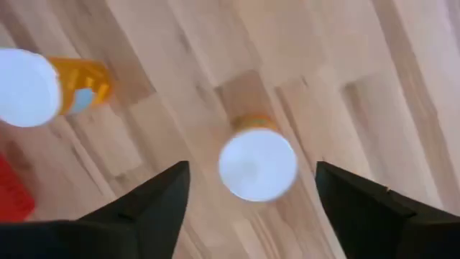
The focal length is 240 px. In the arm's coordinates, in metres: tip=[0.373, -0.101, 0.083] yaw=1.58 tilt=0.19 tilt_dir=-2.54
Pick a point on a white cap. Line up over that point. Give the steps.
White cap: pixel (256, 165)
Going straight down, the gripper lands at: (257, 154)
Error right in the image ≈ 0.000 m
Error up in the image ≈ -0.007 m
Image right, in the arm's axes = (cos(yaw), sin(yaw)) = (cos(1.58), sin(1.58)) = (-0.009, 1.000)
Image up, in the arm's axes = (-sin(yaw), cos(yaw)) = (-1.000, -0.009)
Move = error right * image right + error up * image up = 0.000 * (-0.009, 1.000) + (-0.007) * (-1.000, -0.009) = (0.007, 0.000) m
Target = tip + move = (0.373, -0.101) + (0.007, 0.000) = (0.380, -0.101) m
Length of the move = sqrt(0.007^2 + 0.000^2) = 0.007 m
Lined up already (within 0.02 m)? 0.007 < 0.02, so yes
